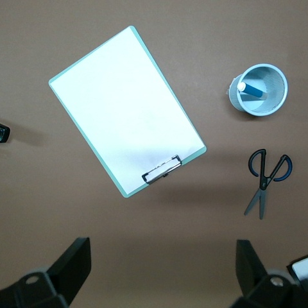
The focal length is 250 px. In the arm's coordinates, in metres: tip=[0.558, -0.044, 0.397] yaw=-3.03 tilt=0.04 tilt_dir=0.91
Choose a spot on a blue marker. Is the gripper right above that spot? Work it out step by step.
Blue marker: at (252, 90)
Where the gripper would land: (180, 156)
Offset right in the image: about 0.136 m
Offset up in the image: about 0.134 m
Image right, in the arm's axes = (cos(yaw), sin(yaw)) = (cos(-3.03), sin(-3.03)) = (-0.994, -0.111)
Image up, in the arm's axes = (-sin(yaw), cos(yaw)) = (0.111, -0.994)
Move = offset right * image right + offset up * image up = 0.136 * (-0.994, -0.111) + 0.134 * (0.111, -0.994) = (-0.120, -0.148) m
Target = tip + move = (0.558, -0.044) + (-0.120, -0.148) = (0.438, -0.192) m
Length of the move = sqrt((-0.120)^2 + (-0.148)^2) = 0.191 m
Lined up (within 0.02 m)? 0.191 >= 0.02, so no
